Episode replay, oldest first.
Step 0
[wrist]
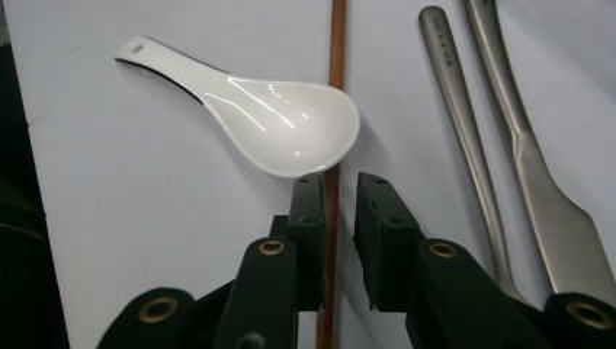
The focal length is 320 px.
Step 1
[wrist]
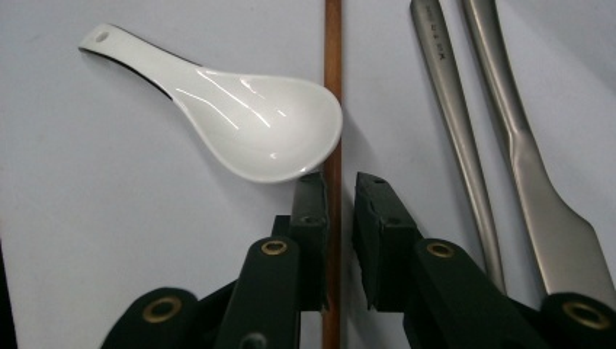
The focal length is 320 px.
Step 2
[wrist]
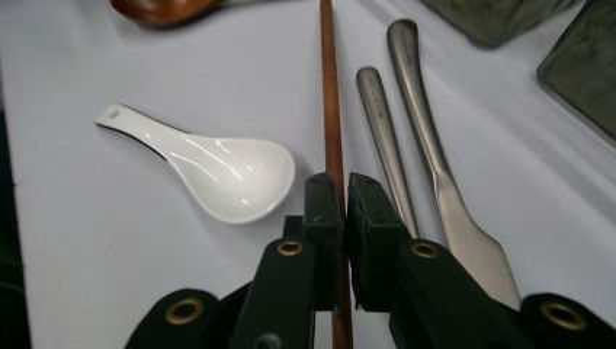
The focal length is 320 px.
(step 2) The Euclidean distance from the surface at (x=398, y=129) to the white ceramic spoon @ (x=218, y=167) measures 91 millimetres.
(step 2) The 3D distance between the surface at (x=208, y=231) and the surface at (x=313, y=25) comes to 144 millimetres.
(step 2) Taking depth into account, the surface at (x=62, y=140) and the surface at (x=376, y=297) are 199 millimetres apart.
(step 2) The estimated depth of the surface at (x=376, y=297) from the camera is 74 millimetres.
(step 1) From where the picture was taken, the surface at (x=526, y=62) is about 126 millimetres away.
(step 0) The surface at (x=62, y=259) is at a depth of 126 millimetres.
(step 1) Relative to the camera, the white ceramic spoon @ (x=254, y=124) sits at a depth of 115 millimetres.
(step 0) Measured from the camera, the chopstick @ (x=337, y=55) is 146 millimetres away.
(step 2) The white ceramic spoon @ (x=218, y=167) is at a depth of 154 millimetres.
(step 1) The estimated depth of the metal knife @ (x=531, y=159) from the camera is 109 millimetres.
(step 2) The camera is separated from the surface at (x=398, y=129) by 159 millimetres.
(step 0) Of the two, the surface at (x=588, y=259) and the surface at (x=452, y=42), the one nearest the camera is the surface at (x=588, y=259).
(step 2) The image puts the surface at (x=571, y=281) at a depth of 119 millimetres.
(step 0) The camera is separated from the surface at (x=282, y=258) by 65 millimetres.
